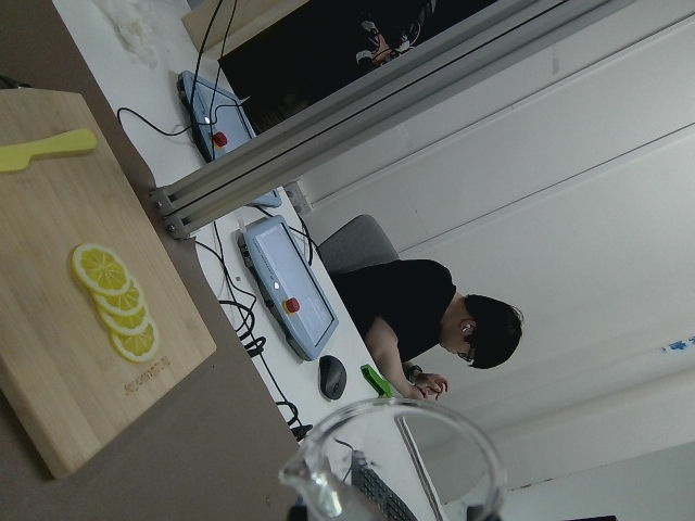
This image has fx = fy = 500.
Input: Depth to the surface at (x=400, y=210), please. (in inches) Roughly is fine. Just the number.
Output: 99
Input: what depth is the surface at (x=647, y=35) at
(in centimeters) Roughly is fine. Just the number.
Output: 211
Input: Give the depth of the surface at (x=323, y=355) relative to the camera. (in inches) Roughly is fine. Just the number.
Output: 44
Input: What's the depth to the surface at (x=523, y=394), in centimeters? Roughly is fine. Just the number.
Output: 248
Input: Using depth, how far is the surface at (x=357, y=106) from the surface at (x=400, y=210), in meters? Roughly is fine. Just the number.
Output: 2.00
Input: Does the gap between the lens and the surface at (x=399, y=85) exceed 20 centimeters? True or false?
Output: true
